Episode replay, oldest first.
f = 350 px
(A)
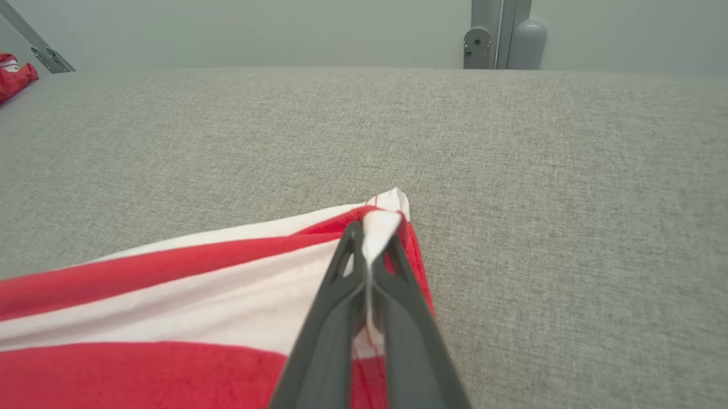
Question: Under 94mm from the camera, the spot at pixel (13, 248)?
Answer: No

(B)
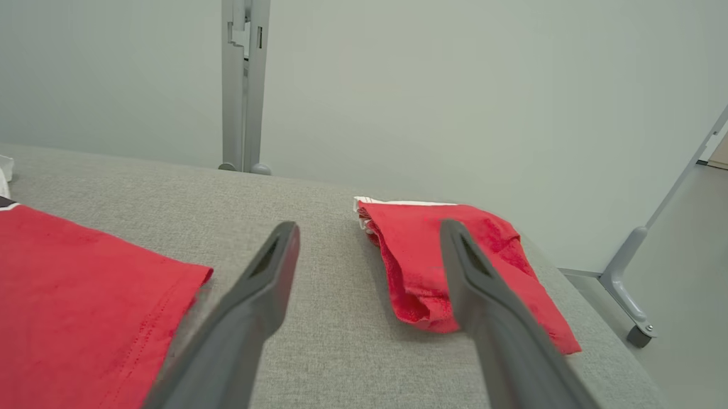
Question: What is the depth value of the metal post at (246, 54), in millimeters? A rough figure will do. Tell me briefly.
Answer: Roughly 629mm.

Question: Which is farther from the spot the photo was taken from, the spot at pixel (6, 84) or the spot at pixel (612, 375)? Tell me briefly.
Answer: It would be the spot at pixel (6, 84).

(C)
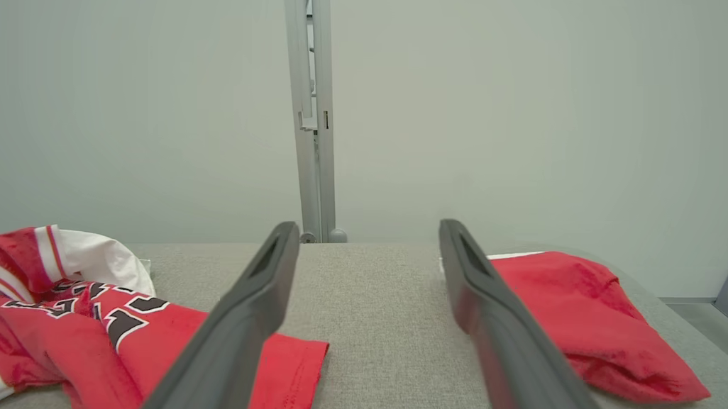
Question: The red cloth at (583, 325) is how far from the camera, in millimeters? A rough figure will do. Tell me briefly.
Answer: Around 277mm.

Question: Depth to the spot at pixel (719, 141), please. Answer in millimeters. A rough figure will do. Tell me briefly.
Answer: That's 695mm.

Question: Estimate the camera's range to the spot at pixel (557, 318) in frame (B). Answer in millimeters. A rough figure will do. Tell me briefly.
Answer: I'd estimate 270mm.

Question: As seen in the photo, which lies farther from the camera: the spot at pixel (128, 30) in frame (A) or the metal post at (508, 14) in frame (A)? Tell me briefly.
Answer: Farther: the spot at pixel (128, 30) in frame (A)

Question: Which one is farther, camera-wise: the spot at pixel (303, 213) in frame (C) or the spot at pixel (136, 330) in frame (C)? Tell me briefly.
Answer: The spot at pixel (303, 213) in frame (C) sits farther back.

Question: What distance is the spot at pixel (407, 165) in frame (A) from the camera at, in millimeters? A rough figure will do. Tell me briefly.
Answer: Depth: 189mm.

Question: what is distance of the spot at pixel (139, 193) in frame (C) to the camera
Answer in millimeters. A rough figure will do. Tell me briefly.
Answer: Roughly 750mm.

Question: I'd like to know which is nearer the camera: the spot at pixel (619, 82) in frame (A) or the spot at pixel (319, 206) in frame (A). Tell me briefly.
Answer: The spot at pixel (319, 206) in frame (A), I think.

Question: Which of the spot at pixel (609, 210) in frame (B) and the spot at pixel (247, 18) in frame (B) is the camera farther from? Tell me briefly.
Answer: The spot at pixel (609, 210) in frame (B), it's more distant.

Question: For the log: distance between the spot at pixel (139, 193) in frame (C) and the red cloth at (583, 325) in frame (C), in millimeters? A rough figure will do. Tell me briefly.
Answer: Estimated: 825mm.

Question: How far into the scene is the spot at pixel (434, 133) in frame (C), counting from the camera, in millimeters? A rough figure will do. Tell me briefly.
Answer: 708mm, roughly.

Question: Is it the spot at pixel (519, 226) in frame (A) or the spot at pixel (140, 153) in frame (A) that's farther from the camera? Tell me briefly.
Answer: The spot at pixel (140, 153) in frame (A), I'd say.

